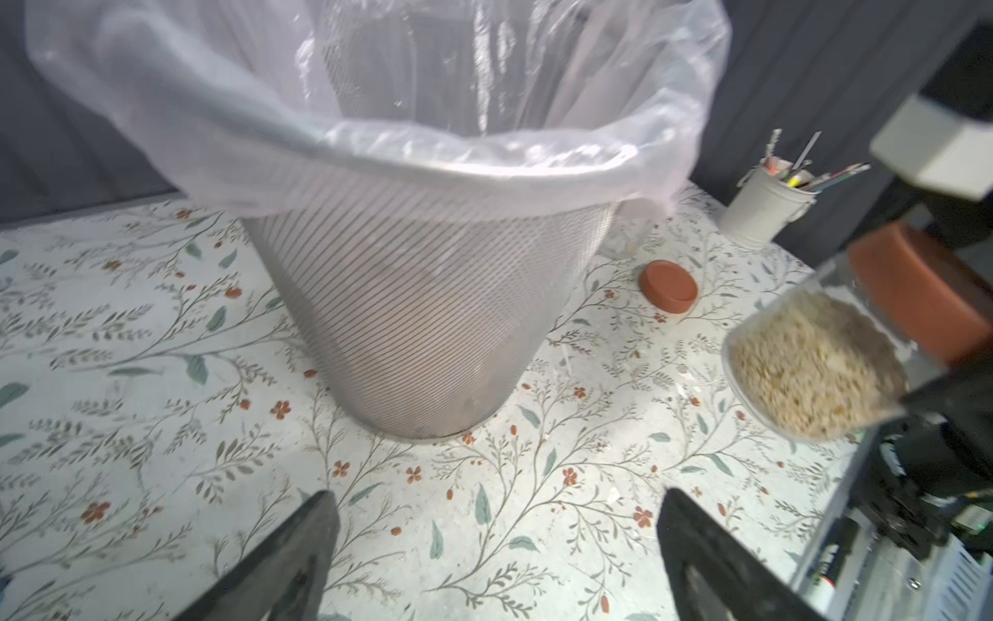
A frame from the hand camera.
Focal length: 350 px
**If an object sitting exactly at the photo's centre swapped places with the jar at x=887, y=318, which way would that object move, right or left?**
right

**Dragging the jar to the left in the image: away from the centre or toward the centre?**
toward the centre

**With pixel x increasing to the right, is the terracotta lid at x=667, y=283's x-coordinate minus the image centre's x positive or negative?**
positive

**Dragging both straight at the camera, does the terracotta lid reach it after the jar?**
yes

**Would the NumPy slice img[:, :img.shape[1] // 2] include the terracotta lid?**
no

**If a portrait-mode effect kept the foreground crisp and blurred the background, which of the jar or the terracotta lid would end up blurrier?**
the terracotta lid

